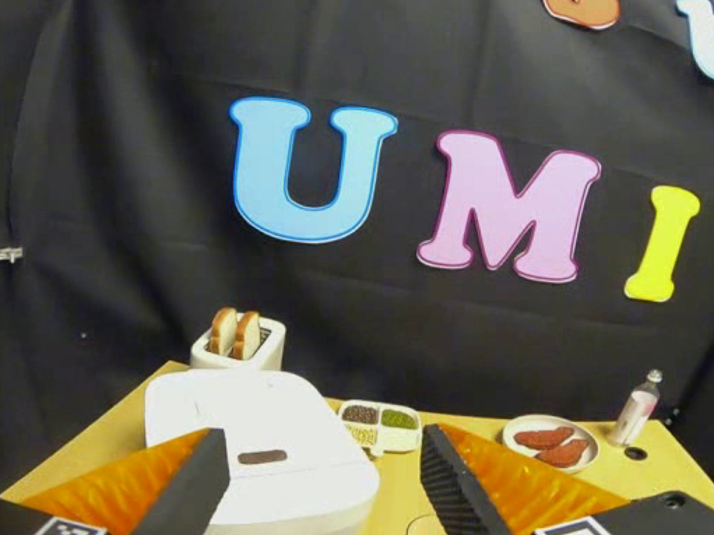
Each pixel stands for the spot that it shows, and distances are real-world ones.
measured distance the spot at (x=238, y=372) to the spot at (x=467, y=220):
53.1 centimeters
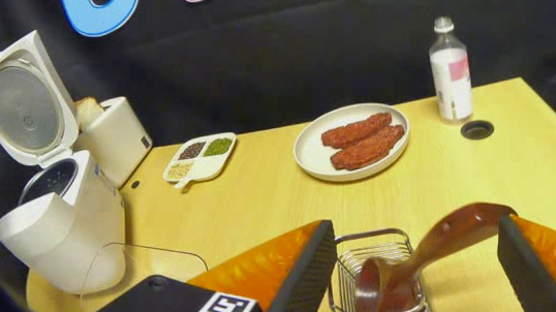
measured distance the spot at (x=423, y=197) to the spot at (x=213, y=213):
33.7 centimeters
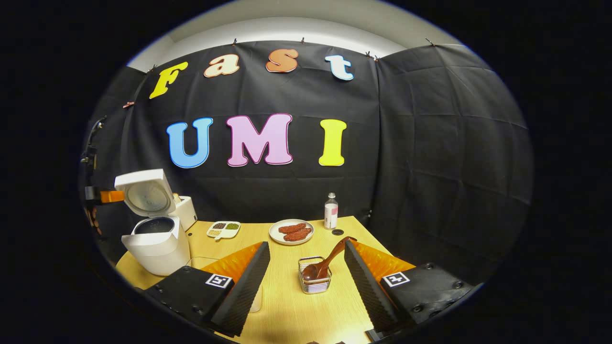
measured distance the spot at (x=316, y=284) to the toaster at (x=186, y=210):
71.8 centimeters
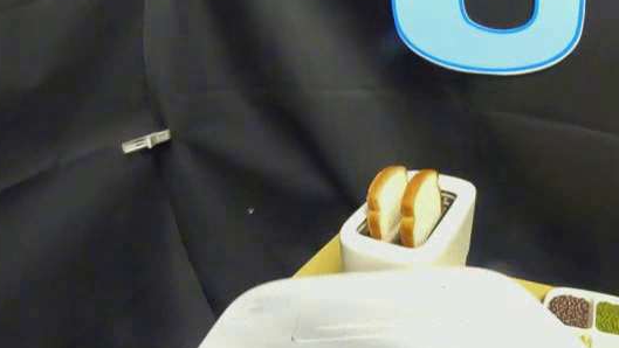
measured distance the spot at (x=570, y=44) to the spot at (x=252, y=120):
55.9 centimeters
